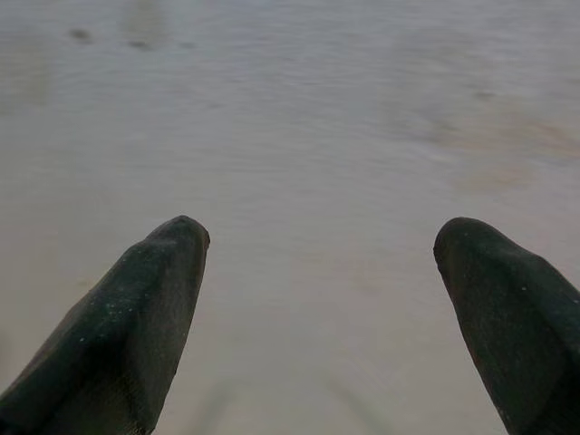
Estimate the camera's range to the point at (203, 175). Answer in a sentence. The point at (203, 175) sits about 230mm away.
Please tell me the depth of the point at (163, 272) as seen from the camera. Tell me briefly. About 72mm.
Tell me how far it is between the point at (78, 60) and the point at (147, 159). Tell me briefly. Approximately 64mm.
